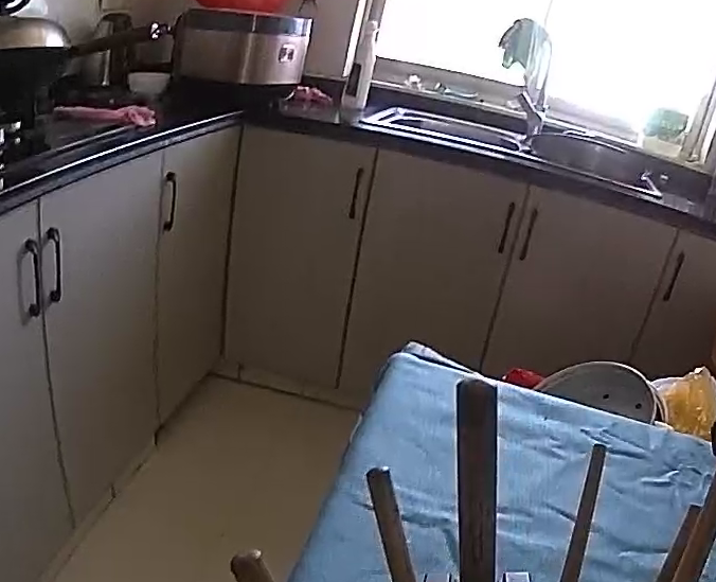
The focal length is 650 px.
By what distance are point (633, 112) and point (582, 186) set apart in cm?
67.3

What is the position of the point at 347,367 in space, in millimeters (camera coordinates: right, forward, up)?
(-28, 1779, -207)

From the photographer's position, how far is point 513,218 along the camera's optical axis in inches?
59.36

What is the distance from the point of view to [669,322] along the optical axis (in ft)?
4.84

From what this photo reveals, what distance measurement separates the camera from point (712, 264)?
4.589ft

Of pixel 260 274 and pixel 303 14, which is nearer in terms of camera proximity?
pixel 260 274

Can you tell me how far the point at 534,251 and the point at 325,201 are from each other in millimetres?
524

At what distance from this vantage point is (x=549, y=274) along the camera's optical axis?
1.53 metres

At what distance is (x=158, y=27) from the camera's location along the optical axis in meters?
1.01

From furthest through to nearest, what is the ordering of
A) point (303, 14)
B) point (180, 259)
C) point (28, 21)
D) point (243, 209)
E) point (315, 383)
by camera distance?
point (303, 14), point (315, 383), point (243, 209), point (180, 259), point (28, 21)

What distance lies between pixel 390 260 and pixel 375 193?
0.571 ft

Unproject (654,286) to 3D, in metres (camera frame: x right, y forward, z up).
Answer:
(0.706, 1.459, 0.029)

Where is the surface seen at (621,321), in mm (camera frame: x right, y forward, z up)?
(644, 1513, -63)

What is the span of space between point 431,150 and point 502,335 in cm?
50.0

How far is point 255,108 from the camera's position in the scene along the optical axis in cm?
161.2

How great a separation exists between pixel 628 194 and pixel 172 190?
1.02 meters

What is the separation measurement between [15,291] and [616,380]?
946 mm

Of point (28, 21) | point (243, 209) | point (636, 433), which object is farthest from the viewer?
point (243, 209)

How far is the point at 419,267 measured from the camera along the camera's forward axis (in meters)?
1.61

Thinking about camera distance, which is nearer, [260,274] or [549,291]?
[549,291]

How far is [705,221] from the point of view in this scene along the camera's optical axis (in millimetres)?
1378

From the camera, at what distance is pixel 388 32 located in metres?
2.07

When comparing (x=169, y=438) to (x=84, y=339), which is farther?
(x=169, y=438)
